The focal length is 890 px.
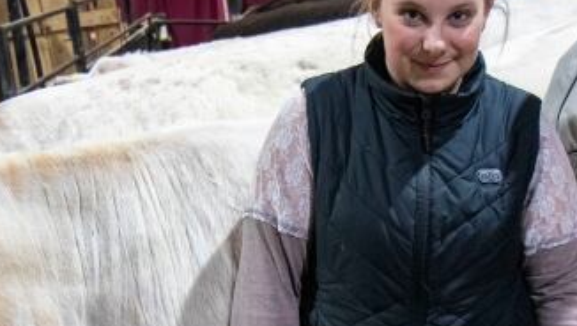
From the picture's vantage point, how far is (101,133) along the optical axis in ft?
11.9

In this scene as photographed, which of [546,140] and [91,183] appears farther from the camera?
[91,183]

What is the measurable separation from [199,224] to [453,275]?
73 centimetres

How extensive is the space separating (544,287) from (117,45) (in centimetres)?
659

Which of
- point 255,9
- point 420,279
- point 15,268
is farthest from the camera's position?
point 255,9

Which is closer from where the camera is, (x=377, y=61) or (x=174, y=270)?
(x=377, y=61)

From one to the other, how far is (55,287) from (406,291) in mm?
861

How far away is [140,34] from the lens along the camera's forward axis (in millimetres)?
8842

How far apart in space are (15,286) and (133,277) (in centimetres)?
27

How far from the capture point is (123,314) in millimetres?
2054

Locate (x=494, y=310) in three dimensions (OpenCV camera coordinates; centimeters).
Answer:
(38, 28, 166)

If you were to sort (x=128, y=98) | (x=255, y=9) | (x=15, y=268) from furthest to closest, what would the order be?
1. (x=255, y=9)
2. (x=128, y=98)
3. (x=15, y=268)

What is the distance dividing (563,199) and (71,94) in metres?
2.65

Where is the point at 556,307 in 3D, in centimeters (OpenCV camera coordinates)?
(51, 27, 170)

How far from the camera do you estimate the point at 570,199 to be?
1.68 metres

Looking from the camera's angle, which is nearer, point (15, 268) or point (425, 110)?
point (425, 110)

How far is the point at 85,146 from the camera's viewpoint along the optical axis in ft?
7.32

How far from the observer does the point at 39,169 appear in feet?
6.99

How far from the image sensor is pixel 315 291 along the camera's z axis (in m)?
1.76

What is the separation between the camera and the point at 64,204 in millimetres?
2091

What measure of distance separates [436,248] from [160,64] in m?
2.78

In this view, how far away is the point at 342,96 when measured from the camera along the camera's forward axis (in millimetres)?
1727

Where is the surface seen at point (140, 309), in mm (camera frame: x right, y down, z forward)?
(-346, 342, 2053)
